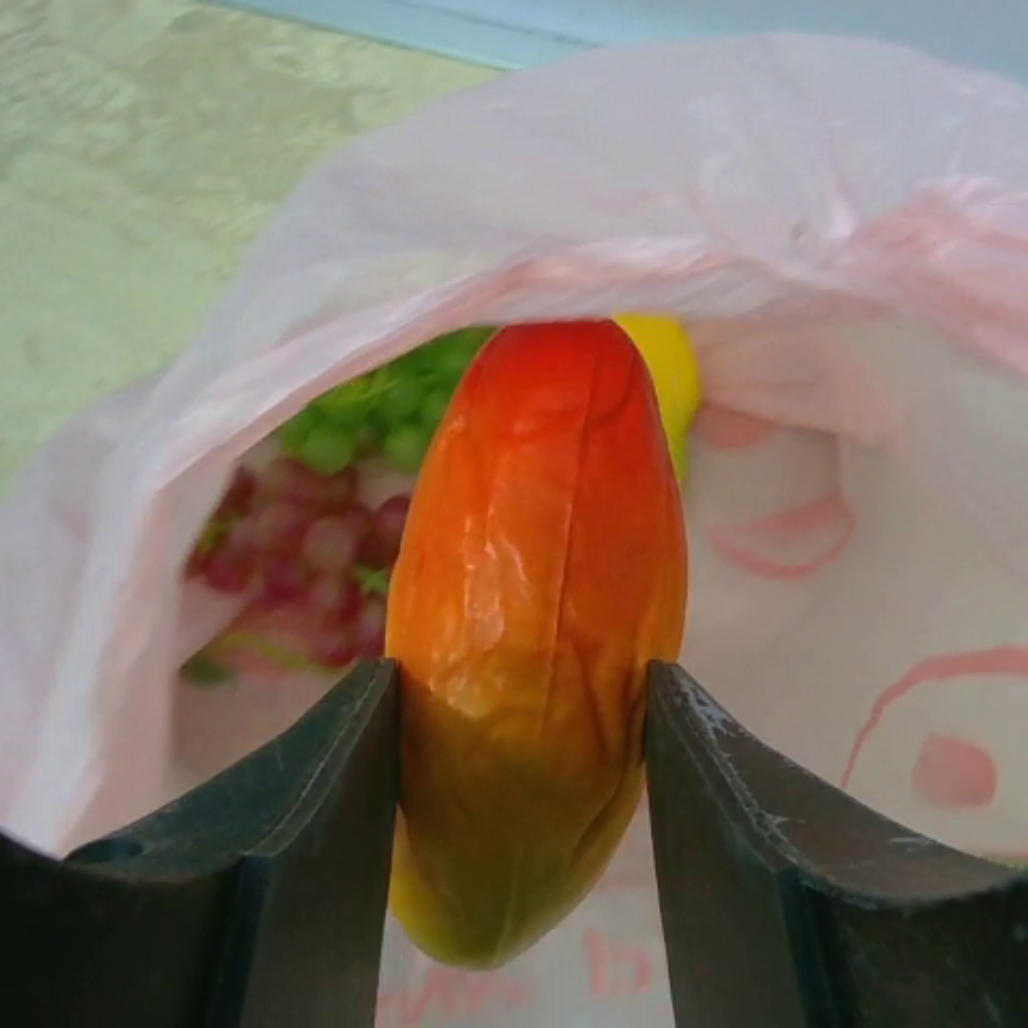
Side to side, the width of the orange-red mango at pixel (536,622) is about 4.6 centimetres.
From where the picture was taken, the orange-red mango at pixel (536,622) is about 13.1 centimetres away.
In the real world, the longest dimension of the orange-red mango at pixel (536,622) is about 9.6 centimetres.
